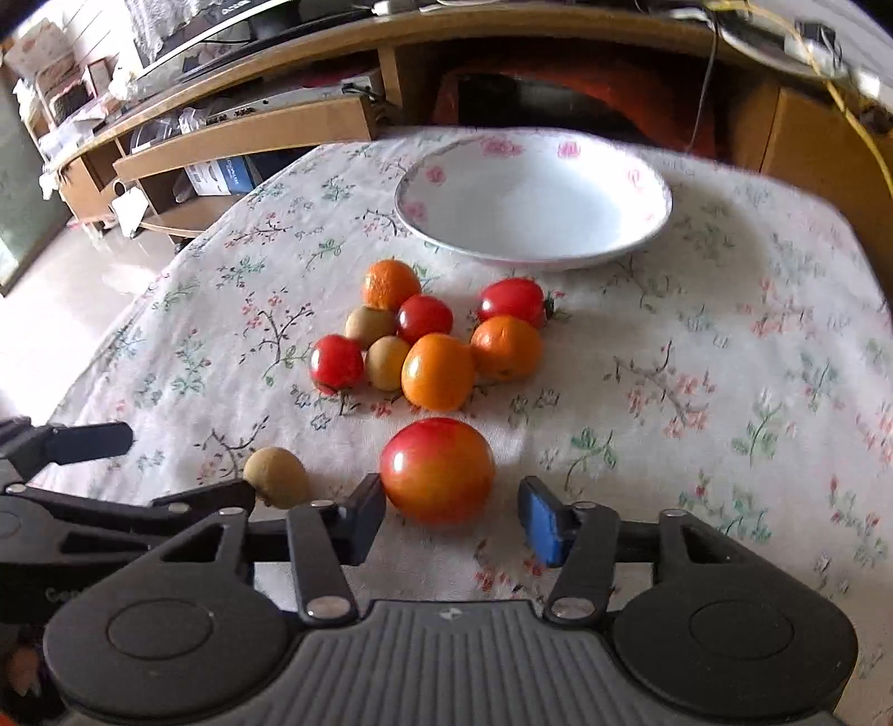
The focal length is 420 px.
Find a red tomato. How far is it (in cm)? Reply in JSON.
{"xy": [423, 313], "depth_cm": 20.6}
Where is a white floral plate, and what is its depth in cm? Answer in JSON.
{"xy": [553, 200], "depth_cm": 27.6}
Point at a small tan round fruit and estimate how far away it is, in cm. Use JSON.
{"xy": [274, 469], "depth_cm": 16.5}
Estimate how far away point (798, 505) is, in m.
0.134
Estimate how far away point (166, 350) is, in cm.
24.1
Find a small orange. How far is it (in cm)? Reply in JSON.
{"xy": [507, 346], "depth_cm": 17.9}
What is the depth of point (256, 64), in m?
0.337
